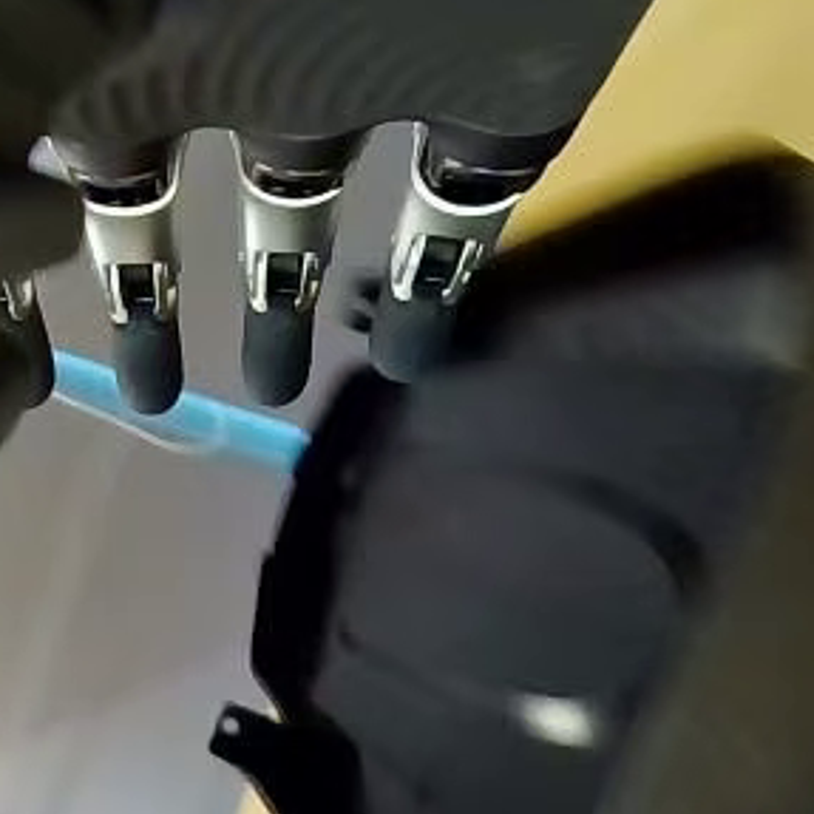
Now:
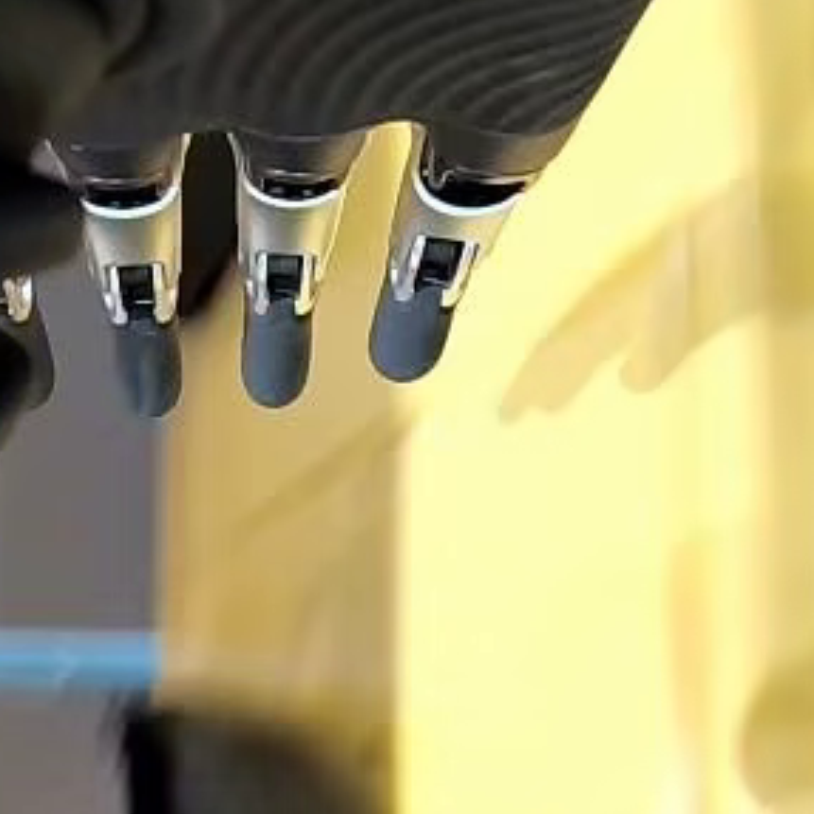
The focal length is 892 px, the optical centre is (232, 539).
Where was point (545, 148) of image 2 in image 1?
on the gripper
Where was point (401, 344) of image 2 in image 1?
on the gripper
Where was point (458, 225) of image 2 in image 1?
on the gripper
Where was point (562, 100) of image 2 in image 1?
on the gripper
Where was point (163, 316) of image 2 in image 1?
on the gripper
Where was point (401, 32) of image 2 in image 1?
on the gripper
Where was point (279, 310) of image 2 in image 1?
on the gripper
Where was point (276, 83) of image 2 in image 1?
on the gripper
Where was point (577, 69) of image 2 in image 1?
on the gripper
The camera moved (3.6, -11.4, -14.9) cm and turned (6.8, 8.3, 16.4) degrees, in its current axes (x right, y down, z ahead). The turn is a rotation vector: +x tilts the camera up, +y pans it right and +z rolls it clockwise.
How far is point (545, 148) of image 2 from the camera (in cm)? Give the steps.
Same point in image 1: it moves with the camera, so can't triangulate
Depth ≈ 11.0 cm
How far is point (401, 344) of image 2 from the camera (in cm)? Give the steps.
Same point in image 1: it moves with the camera, so can't triangulate
Depth ≈ 16.2 cm
